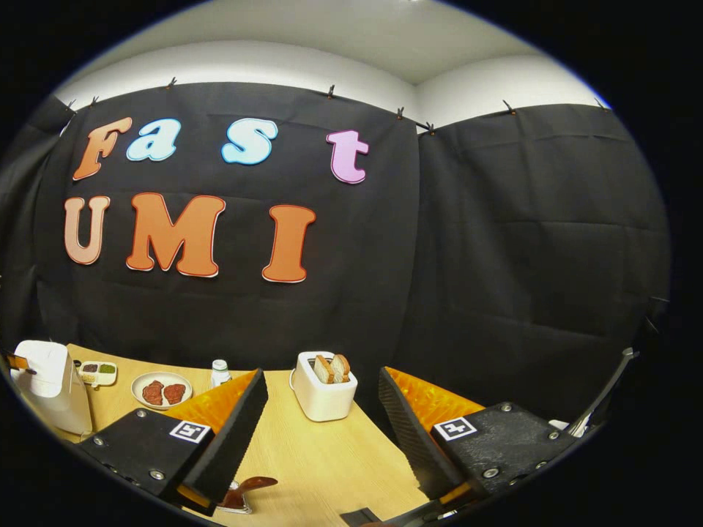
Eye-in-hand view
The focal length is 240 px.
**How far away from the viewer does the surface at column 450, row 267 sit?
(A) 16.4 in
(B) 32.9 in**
B

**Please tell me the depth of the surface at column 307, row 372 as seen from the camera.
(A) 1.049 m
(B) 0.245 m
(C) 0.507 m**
C

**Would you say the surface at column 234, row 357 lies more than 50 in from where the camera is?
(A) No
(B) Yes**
A

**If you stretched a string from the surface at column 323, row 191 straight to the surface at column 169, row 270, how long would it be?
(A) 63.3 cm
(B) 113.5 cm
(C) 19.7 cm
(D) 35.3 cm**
A

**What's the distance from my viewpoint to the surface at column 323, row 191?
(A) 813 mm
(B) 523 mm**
A

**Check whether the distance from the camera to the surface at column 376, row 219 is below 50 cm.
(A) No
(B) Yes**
A

